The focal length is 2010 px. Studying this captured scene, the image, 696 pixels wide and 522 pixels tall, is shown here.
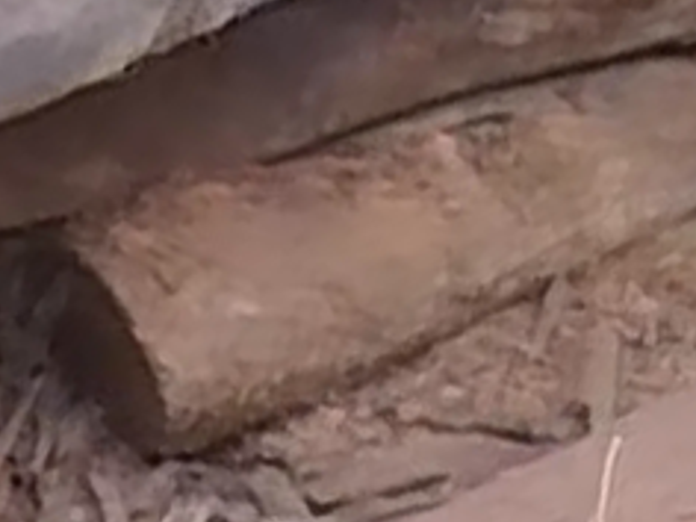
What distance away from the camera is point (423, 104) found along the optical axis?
171.3 cm

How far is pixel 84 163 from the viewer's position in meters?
1.592

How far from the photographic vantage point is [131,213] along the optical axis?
156.6 centimetres

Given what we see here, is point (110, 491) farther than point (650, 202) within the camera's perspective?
No

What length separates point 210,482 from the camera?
1.535 meters

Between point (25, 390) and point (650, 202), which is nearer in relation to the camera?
point (25, 390)

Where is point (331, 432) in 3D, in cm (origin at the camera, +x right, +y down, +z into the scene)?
(-1.3, 13.5, 158.6)

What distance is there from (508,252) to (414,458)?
0.225 meters

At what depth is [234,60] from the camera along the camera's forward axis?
161.2cm

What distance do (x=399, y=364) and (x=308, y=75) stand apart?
24.9 cm

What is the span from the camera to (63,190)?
1599 mm

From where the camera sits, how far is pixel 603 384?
5.381 feet

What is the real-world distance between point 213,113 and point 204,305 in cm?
18.1

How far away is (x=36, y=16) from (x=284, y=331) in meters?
0.410

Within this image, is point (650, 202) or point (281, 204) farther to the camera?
point (650, 202)

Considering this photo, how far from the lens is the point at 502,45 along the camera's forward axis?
172.8 centimetres

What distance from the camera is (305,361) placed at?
1.577 meters

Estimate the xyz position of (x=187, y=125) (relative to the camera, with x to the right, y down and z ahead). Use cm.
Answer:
(-12.7, -10.7, 161.0)

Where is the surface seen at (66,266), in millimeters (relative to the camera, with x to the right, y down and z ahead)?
(-215, 5, 1555)

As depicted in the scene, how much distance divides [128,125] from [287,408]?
0.832 ft

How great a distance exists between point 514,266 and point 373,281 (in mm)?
162
